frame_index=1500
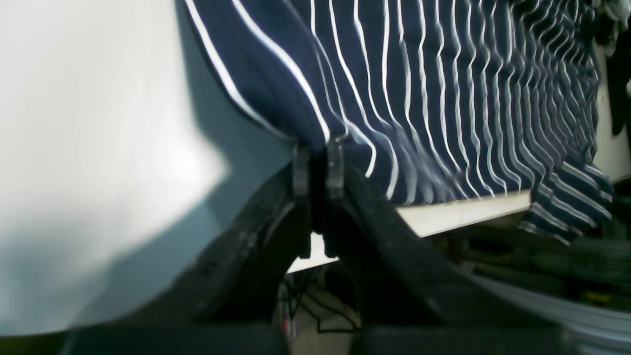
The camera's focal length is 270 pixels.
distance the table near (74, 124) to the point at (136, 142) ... 1.0 in
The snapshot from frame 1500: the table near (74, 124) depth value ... 4.8 in
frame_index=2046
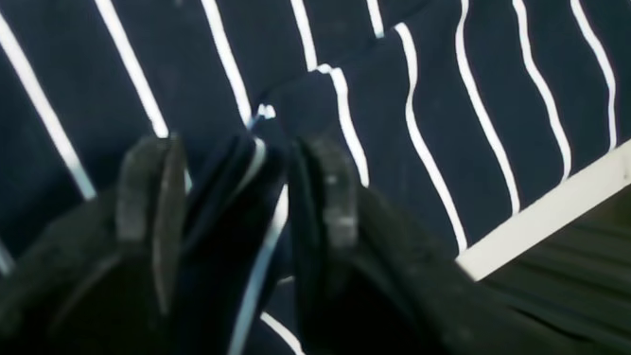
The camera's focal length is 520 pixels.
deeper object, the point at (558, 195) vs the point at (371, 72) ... The point at (558, 195)
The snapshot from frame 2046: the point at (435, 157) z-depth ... 7.5 in
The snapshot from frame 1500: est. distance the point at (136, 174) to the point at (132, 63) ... 2.2 in
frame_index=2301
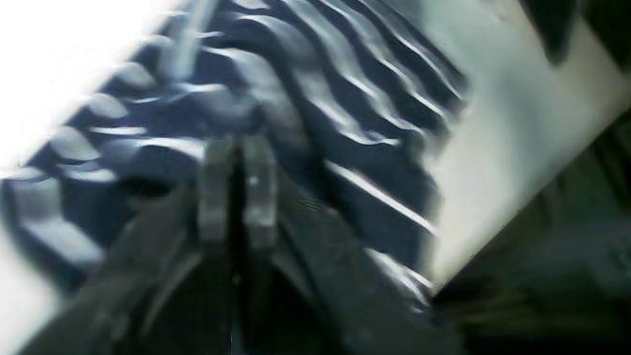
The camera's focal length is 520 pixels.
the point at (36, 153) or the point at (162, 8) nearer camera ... The point at (36, 153)
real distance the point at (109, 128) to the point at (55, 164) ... 1.3 in
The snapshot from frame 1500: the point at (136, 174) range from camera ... 5.3 in
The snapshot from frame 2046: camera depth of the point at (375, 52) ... 7.0 in
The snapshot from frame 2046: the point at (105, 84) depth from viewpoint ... 5.2 in
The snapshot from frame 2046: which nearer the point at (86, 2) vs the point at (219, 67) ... The point at (86, 2)
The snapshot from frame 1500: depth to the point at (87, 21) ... 4.9 in
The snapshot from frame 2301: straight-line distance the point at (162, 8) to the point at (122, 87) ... 2.4 in
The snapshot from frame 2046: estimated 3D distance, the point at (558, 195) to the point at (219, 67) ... 6.8 in
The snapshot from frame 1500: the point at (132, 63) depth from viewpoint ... 5.2 in
